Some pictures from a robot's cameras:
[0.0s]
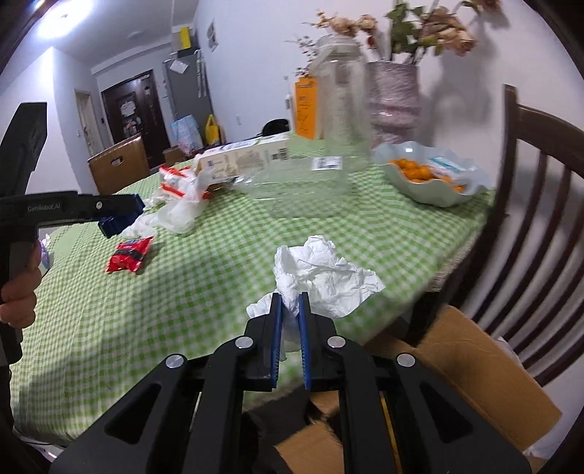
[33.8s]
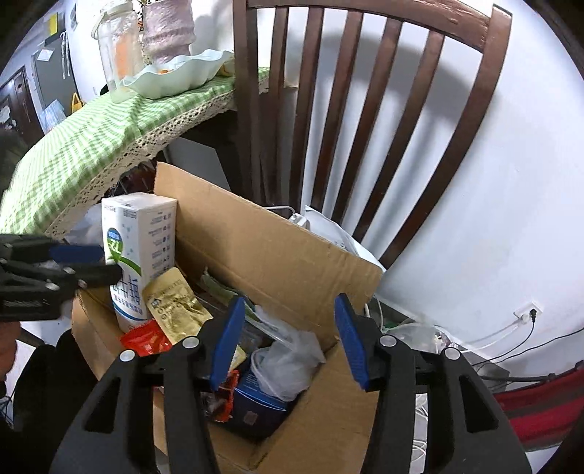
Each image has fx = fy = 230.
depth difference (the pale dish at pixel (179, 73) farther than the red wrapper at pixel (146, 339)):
0.042 m
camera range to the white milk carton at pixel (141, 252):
0.196 m
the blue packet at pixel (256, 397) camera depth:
0.192 m
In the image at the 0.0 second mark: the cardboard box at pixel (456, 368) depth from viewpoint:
0.194 m
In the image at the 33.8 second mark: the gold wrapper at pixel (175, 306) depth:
0.223 m
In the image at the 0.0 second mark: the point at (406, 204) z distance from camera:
0.289 m
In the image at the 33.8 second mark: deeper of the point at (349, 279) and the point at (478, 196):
The point at (478, 196)
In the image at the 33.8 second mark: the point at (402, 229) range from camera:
0.320 m
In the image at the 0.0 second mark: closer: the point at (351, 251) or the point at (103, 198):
The point at (103, 198)
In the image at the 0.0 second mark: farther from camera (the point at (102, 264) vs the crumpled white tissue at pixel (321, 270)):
The point at (102, 264)
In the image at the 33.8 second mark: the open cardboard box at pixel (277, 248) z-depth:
0.198 m
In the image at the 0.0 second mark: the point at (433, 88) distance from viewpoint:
0.360 m
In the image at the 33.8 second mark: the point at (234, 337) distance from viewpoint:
0.090 m
